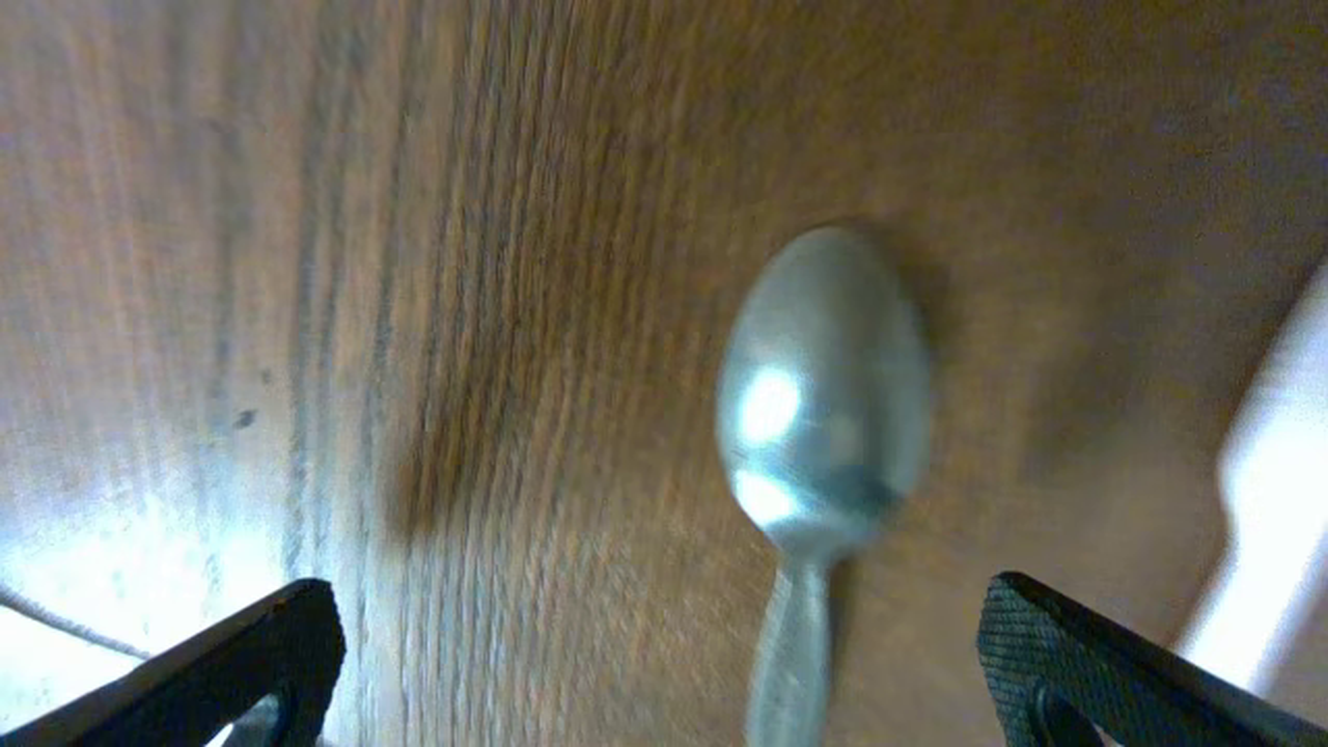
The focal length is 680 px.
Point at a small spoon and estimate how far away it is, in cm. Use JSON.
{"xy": [826, 370], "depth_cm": 10.1}
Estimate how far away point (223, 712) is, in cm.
7.1
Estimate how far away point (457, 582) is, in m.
0.110
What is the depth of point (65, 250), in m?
0.089
